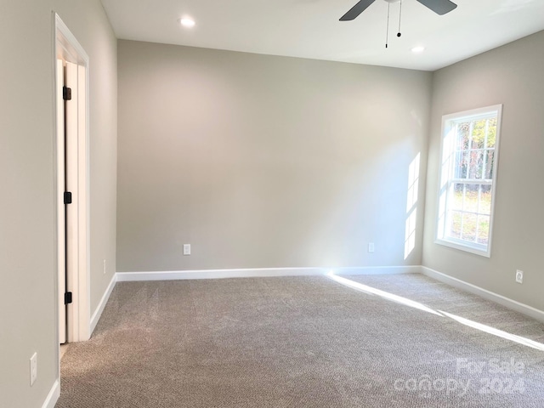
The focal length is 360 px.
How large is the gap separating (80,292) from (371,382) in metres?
2.12

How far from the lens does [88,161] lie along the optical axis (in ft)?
8.88

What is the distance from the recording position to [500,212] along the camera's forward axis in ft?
12.6

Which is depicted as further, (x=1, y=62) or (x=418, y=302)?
(x=418, y=302)

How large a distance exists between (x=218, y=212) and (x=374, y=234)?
210 centimetres

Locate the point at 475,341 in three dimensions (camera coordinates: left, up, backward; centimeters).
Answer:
(-164, -111, -294)

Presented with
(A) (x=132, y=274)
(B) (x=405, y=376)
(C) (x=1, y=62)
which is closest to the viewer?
(C) (x=1, y=62)

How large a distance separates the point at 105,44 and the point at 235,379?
10.2 feet

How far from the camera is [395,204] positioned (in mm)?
4918

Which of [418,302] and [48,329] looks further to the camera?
[418,302]

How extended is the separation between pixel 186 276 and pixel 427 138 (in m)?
3.66

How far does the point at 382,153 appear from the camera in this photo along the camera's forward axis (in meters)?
4.83

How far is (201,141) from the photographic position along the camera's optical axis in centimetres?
431

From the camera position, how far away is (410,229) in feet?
16.4

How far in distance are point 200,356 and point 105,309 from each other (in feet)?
4.30

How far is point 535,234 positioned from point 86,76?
4.13m

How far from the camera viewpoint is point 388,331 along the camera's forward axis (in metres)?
3.06

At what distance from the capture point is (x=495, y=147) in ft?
12.9

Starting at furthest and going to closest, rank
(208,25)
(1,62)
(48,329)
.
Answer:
1. (208,25)
2. (48,329)
3. (1,62)

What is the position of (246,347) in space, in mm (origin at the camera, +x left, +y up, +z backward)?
(194, -1069, -2715)

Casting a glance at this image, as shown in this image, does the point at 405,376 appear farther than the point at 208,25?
No

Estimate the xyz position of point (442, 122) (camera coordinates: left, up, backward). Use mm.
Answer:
(-2208, 1052, -4711)

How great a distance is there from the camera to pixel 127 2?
10.2ft
